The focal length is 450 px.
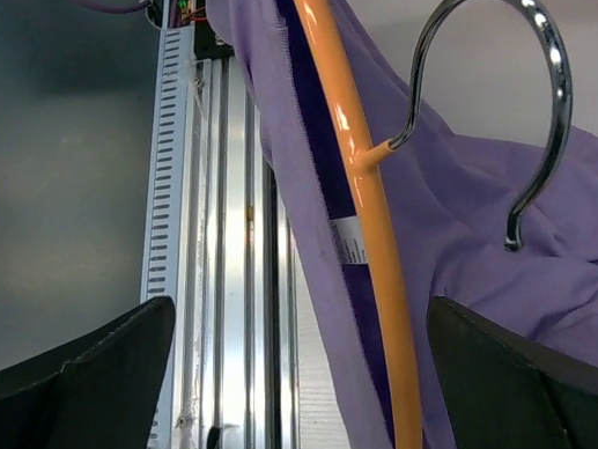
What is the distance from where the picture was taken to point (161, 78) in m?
0.53

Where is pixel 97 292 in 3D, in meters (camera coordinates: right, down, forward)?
(-0.205, 0.069, 0.458)

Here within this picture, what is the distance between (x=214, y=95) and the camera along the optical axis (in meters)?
0.50

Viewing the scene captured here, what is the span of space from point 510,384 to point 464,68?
406 millimetres

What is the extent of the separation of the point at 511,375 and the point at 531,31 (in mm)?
437

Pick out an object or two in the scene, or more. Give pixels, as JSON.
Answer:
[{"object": "metal hook", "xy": [561, 91]}]

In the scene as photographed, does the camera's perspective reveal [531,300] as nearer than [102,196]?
Yes

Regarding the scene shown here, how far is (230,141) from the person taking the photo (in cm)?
47.6

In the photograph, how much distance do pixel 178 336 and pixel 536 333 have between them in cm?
30.1

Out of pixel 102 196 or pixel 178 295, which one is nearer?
pixel 178 295

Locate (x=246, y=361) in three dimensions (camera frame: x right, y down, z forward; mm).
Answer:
(-46, 122, 397)

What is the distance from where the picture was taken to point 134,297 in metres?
0.45

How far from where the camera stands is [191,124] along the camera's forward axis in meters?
0.50

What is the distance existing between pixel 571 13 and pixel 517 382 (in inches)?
18.03

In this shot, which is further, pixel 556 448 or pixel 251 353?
pixel 251 353

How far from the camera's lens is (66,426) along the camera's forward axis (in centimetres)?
8.2

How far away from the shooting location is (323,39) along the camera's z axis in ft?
0.50

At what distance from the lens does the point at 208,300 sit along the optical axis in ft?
1.40
